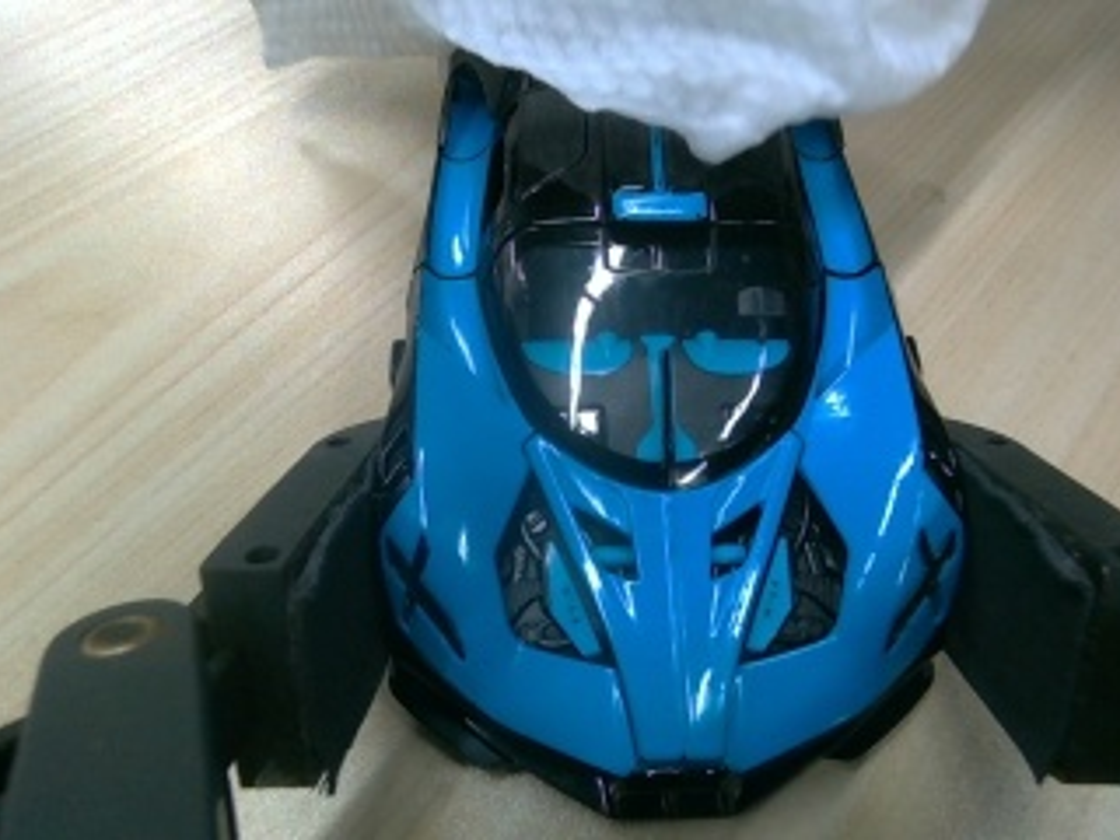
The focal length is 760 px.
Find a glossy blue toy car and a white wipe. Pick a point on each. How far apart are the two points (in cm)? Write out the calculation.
Glossy blue toy car: at (673, 537), depth ≈ 8.2 cm
White wipe: at (722, 68), depth ≈ 9.6 cm
Gap across the image ≈ 5.8 cm
Depth gap = 9.6 - 8.2 = 1.4 cm
Distance = sqrt(gap across the image^2 + depth gap^2) = sqrt(5.8^2 + 1.4^2) = 6.0 cm
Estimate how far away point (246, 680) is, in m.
0.061
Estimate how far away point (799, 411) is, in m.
0.088
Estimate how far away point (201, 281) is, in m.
0.132
